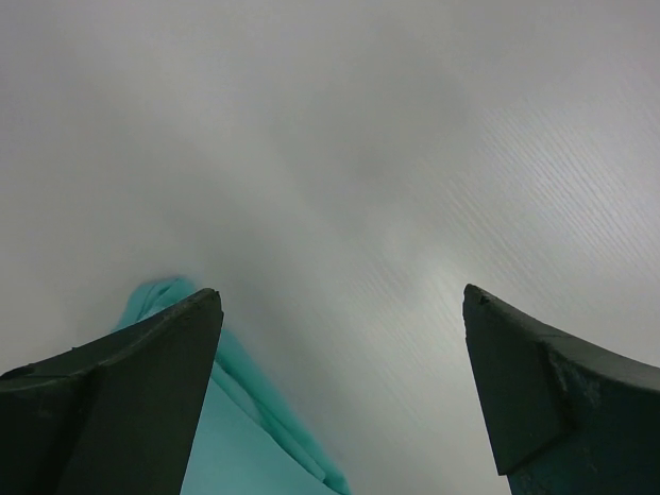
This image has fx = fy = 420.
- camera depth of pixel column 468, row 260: 28.4 cm
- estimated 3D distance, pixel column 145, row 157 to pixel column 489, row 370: 27.5 cm
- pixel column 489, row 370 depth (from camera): 12.0 cm
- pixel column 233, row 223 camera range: 29.8 cm
